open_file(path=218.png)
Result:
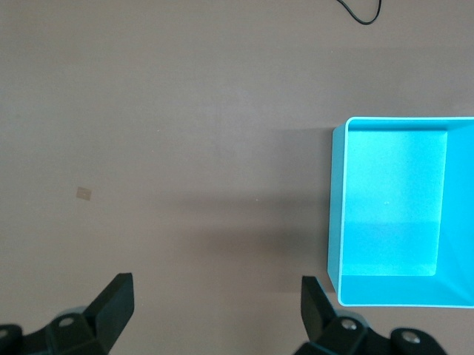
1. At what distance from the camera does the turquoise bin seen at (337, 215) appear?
50.6 cm
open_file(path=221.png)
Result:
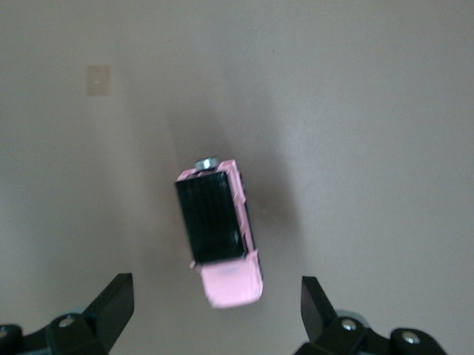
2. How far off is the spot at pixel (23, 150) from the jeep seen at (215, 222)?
21.1 cm
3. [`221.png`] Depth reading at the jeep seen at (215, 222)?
19.7 cm
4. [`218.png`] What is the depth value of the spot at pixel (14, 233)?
59.0 cm
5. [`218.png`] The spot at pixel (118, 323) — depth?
13.1 cm
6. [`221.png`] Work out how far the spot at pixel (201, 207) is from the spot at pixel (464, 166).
22.3 cm
